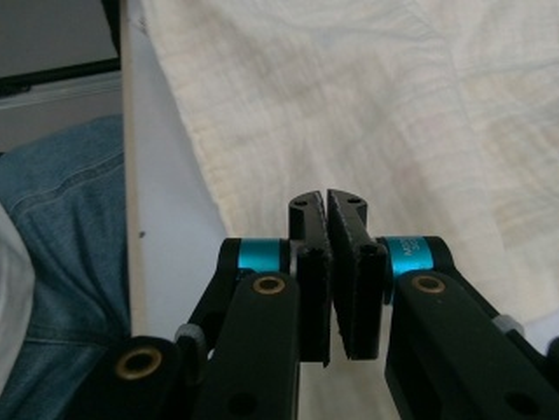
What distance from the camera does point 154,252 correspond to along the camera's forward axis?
0.169m

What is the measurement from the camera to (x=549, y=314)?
137 mm

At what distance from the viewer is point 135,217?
182 mm

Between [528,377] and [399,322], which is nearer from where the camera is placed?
[528,377]

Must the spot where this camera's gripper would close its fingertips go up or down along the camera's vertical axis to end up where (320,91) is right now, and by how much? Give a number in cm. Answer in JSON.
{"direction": "up", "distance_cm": 6.2}

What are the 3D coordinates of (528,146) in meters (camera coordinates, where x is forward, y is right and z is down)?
(0.173, 0.115, -0.029)

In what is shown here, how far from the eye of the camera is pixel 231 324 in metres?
0.060

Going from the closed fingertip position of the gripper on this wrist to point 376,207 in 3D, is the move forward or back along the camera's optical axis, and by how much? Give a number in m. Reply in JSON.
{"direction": "forward", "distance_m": 0.040}

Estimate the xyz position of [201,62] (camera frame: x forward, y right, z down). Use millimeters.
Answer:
(195, -40, -76)

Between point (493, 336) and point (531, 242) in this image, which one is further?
point (531, 242)

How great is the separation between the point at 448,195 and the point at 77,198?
27.0 centimetres

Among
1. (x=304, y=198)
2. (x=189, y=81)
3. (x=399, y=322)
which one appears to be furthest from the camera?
(x=189, y=81)

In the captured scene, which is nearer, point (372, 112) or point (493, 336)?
point (493, 336)

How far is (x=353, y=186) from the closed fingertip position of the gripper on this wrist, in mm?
55

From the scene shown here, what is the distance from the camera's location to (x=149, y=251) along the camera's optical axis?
17.0 centimetres

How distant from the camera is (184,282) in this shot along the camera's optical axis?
15.9 cm

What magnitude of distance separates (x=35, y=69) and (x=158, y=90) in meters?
1.433

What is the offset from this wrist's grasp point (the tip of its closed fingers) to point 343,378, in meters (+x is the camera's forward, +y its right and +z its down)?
(0.019, 0.012, 0.052)

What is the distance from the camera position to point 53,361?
23.7 centimetres

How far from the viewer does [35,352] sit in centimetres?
23.2

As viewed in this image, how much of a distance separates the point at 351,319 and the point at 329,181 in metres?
0.089

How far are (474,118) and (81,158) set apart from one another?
11.37 inches

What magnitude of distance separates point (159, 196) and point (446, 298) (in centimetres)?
15.1

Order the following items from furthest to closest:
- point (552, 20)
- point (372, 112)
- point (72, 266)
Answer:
point (72, 266) > point (552, 20) > point (372, 112)

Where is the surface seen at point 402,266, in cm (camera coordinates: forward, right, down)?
(7.9, 2.6, 1.2)

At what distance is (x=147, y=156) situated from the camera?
8.01 inches
